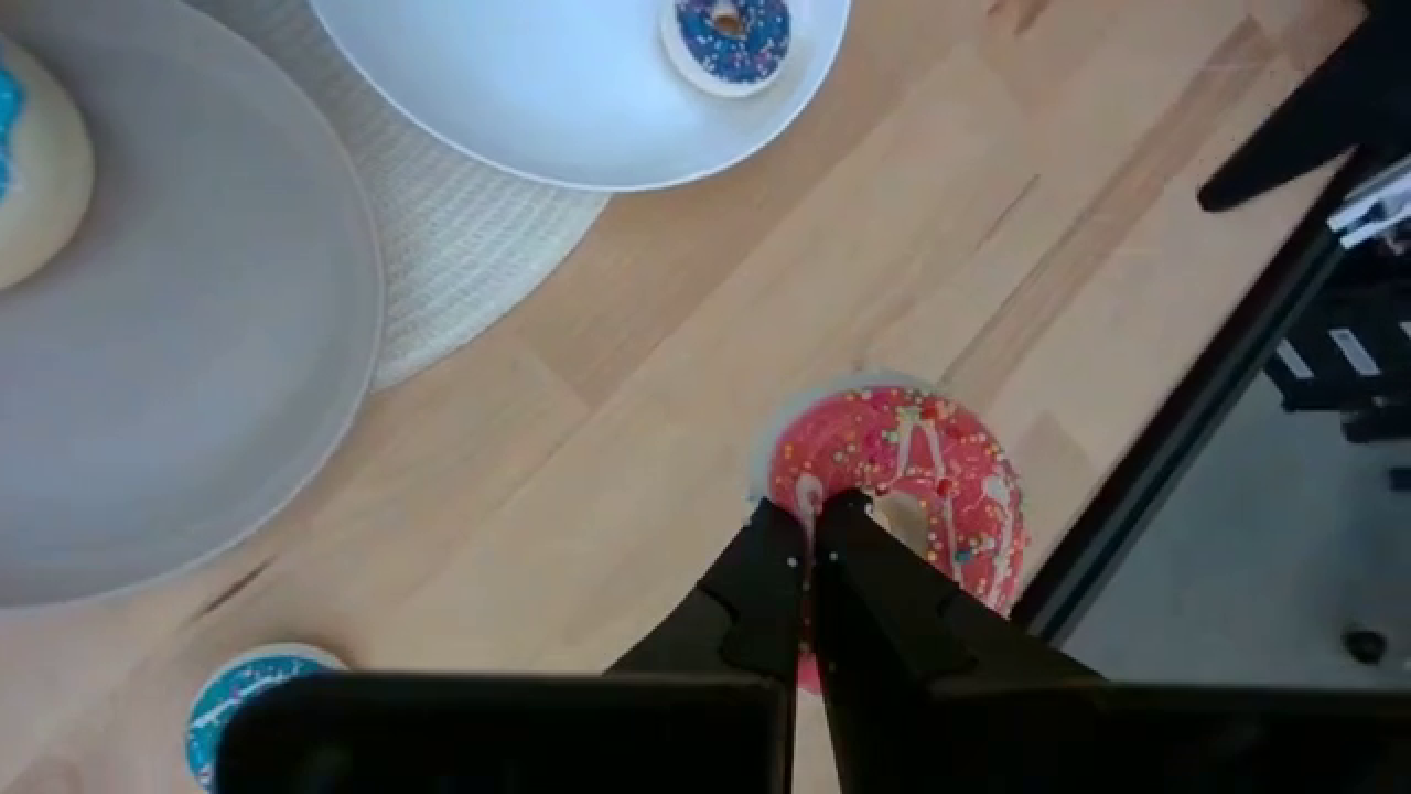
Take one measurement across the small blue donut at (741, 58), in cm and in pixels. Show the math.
True size ~ 4.0 cm
Edge pixels: (684, 43), (788, 43)
Apparent size = 788 - 684 = 104 px
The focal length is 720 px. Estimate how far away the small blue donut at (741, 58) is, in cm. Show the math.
Depth = focal length * true size / apparent size = 720 * 4.0 / 104 = 27.7 cm
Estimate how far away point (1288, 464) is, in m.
1.470
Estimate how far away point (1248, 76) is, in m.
0.357
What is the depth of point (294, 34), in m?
0.238
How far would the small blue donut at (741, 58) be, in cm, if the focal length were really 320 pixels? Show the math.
Depth = focal length * true size / apparent size = 320 * 4.0 / 104 = 12.3 cm
